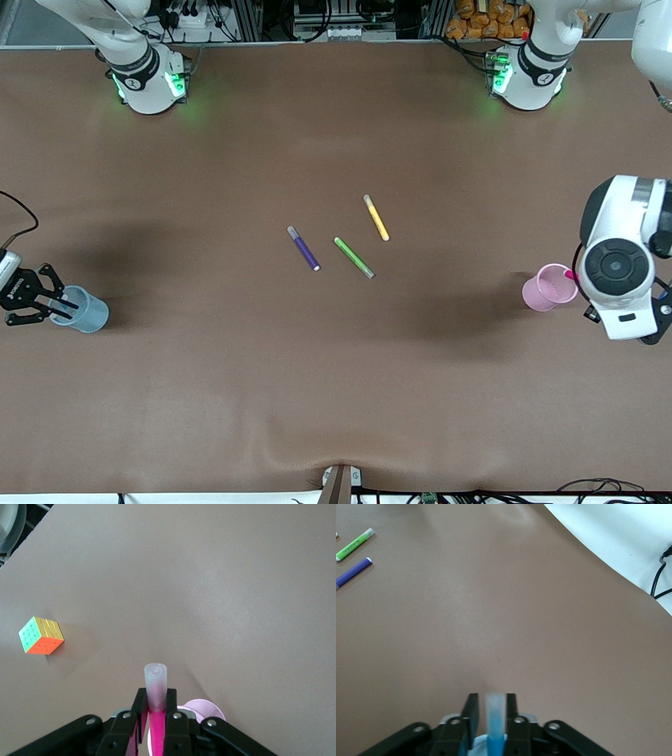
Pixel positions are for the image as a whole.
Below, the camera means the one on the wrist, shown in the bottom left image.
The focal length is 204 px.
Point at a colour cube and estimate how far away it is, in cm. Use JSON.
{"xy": [40, 635], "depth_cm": 43.4}
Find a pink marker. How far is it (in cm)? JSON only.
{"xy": [156, 687], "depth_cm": 14.3}
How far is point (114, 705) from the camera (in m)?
0.40
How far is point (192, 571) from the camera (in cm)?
37.7
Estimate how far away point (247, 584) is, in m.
0.33
